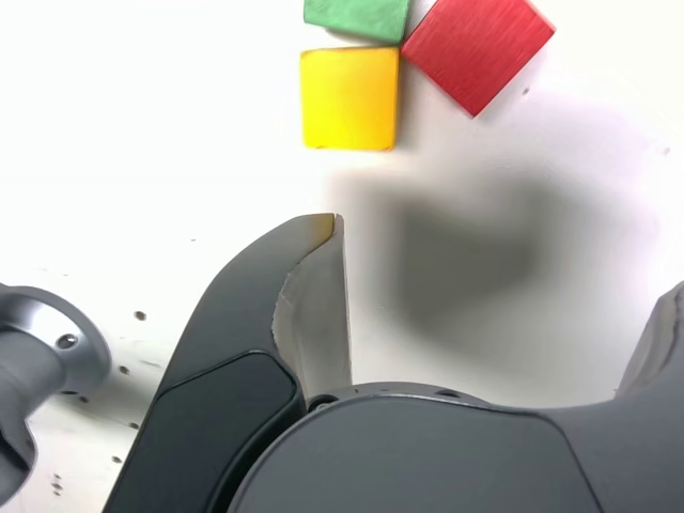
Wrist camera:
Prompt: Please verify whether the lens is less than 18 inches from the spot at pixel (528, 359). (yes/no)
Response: Yes

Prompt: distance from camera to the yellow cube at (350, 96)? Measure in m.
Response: 0.172 meters

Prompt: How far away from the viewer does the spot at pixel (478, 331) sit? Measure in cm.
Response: 26.2 centimeters

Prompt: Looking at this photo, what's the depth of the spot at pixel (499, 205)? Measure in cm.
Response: 22.2 centimeters

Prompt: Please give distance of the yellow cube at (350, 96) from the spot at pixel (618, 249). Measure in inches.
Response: 6.5 inches

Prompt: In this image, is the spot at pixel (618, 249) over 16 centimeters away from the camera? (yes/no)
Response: Yes

